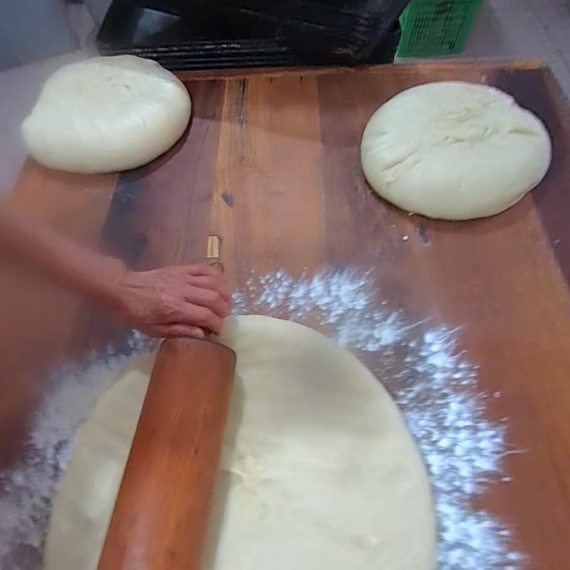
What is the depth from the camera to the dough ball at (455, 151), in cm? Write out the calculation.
Opposite edges: (360, 151), (551, 151)
True size parallel to the image plane ≈ 28.8 cm
Size in the image = 551 − 360 = 191 px
Focal length ≈ 340 px
Depth = focal length × true size / size in the image = 340 × 28.8 / 191 = 51.3 cm
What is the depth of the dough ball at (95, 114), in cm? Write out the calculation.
Opposite edges: (23, 121), (189, 120)
True size parallel to the image plane ≈ 28.3 cm
Size in the image = √((189 − 23)² + (121 − 120)²) = 166 px
Depth = focal length × true size / size in the image = 340 × 28.3 / 166 = 58.0 cm
